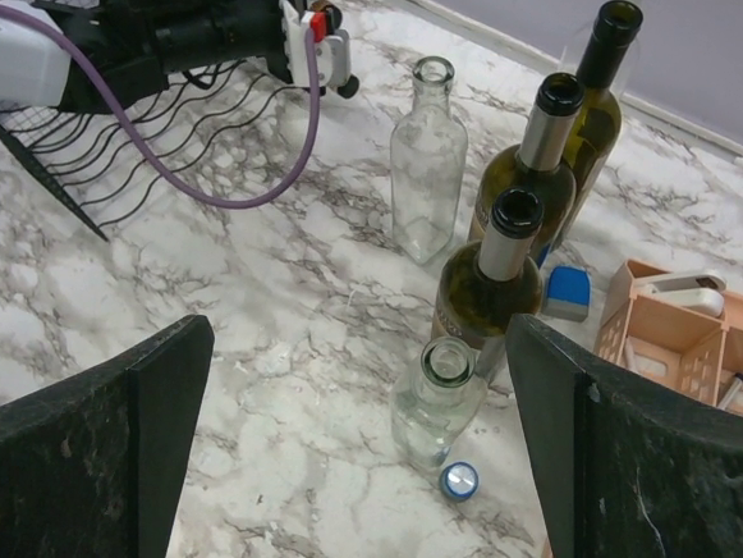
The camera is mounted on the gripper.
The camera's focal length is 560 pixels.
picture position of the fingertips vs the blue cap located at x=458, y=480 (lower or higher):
Higher.
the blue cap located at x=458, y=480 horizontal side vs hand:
Right.
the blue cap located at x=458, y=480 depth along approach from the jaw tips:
3 inches.
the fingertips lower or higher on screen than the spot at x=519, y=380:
Higher.
